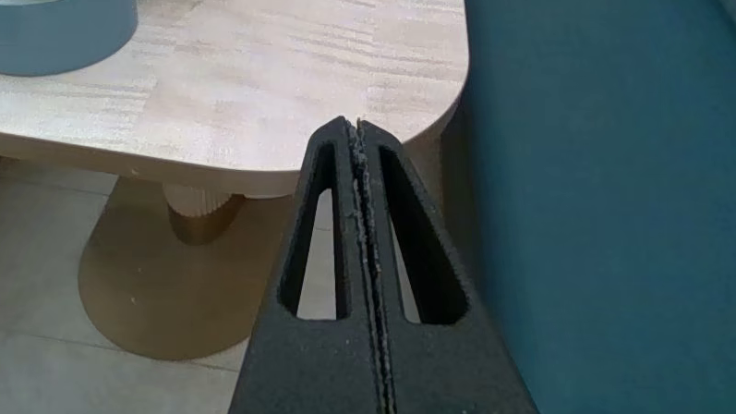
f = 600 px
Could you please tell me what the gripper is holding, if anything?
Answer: Nothing; its jaws are closed and empty.
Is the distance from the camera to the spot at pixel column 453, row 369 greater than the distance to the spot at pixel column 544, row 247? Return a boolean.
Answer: false
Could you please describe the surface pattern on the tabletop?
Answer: The tabletop has a pale, streaky wood-grain pattern.
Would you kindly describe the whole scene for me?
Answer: A black gripper with slotted fingers points towards a pale table with rounded corners. The table stands on a tiled floor with a brownish rounded base beneath it, and a large blue-teal surface fills the right side. Part of a grey-blue rounded object sits on the table at the upper left.
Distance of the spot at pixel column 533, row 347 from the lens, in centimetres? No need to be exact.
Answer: 61 cm
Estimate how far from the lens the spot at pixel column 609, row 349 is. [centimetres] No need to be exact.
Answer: 63 cm
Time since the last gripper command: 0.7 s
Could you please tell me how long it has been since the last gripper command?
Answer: It has been 0.7 s since the last gripper command.
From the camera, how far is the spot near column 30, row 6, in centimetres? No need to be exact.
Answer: 30 cm
